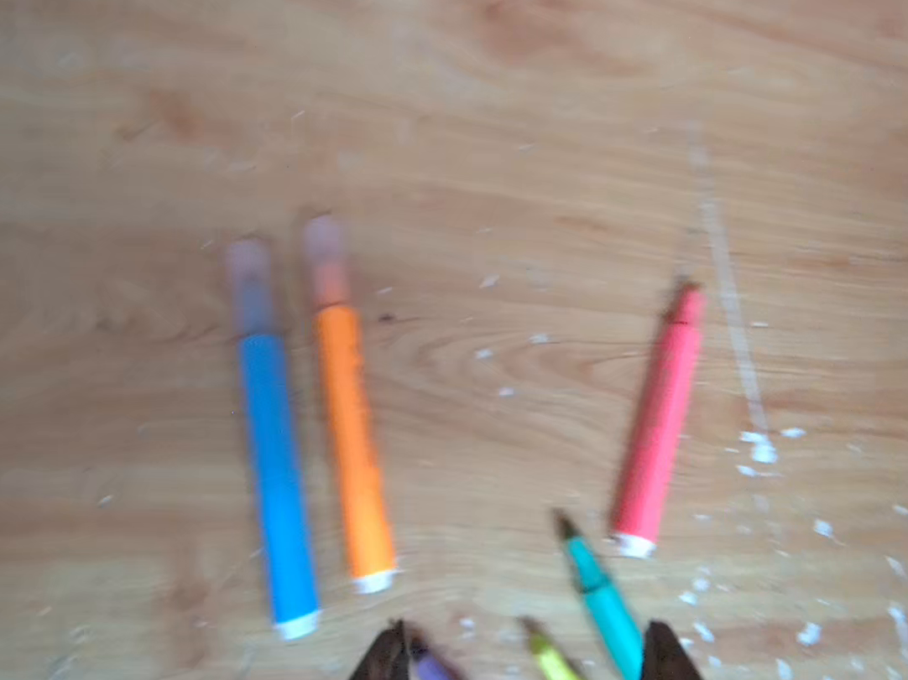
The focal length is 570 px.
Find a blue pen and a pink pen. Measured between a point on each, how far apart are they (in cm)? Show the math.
Blue pen: at (273, 443), depth ≈ 20.2 cm
Pink pen: at (647, 474), depth ≈ 23.8 cm
Difference across the image ≈ 14.4 cm
Depth difference = 23.8 - 20.2 = 3.6 cm
Total distance = √(difference across the image² + depth difference²) = √(14.4² + 3.6²) = 14.8 cm
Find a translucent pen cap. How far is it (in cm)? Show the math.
Location: (323, 233)
Opposite edges: (319, 215), (334, 303)
Apparent size = √((334 - 319)² + (303 - 215)²) = 89 px
Physical size ≈ 3.8 cm
Distance = focal length × physical size / apparent size = 570 × 3.8 / 89 = 24.3 cm
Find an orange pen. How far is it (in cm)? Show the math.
Location: (367, 530)
Opposite edges: (319, 216), (377, 590)
Apparent size = √((377 - 319)² + (590 - 216)²) = 378 px
Physical size ≈ 13.9 cm
Distance = focal length × physical size / apparent size = 570 × 13.9 / 378 = 21.0 cm
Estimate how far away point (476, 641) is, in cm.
21.4
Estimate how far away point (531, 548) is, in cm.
22.9
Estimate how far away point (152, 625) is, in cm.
18.8
